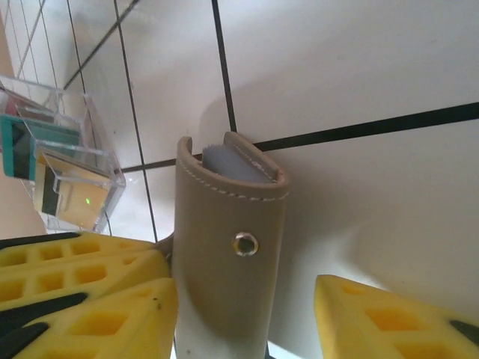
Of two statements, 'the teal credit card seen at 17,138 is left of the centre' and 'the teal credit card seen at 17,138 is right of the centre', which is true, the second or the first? The first.
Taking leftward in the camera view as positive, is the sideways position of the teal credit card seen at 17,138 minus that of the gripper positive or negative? Positive.
